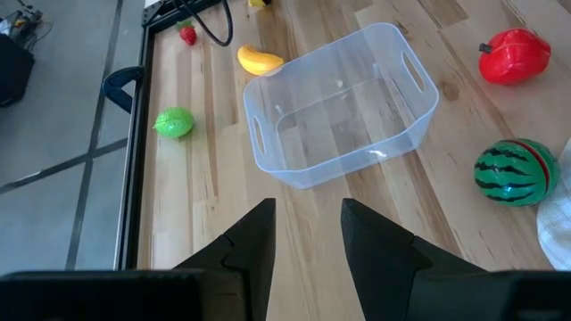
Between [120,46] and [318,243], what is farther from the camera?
[120,46]

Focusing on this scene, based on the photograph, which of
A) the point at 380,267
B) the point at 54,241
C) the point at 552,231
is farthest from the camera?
the point at 54,241

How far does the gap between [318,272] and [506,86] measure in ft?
0.98

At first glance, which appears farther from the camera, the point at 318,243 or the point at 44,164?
the point at 44,164

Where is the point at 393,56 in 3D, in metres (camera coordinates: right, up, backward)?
(0.139, 0.140, -0.378)

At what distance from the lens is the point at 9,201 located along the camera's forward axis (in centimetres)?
214.5

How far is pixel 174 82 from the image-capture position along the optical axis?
21.52 inches

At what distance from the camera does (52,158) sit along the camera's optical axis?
2195 mm

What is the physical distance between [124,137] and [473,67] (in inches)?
84.41

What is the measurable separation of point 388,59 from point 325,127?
125 mm

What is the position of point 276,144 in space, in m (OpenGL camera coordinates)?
(-0.017, 0.027, -0.407)

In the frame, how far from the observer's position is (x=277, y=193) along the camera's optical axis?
1.215 feet

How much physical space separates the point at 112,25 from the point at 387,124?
3.30m

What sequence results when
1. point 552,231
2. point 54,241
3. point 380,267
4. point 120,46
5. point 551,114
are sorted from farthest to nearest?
point 120,46 → point 54,241 → point 551,114 → point 552,231 → point 380,267

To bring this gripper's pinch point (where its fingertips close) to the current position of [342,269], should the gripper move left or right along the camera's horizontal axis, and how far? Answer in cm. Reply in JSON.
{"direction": "right", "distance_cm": 4.7}

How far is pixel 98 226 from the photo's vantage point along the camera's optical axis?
1.73 meters

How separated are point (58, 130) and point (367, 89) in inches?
109.24

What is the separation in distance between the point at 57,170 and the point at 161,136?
2194mm

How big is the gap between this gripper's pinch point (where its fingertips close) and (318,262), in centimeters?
22.8

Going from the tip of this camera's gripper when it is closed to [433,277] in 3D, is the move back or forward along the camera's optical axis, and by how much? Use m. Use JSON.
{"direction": "back", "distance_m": 0.056}

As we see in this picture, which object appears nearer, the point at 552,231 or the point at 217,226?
the point at 552,231

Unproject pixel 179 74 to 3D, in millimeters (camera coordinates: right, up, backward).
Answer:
(-207, 171, -552)

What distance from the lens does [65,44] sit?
2.98 m

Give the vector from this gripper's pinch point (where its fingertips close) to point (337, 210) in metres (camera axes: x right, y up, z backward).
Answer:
(0.048, -0.036, -0.225)

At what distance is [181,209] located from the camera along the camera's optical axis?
16.12 inches

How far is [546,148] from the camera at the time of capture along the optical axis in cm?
26.7

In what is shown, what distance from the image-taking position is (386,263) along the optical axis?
7.0cm
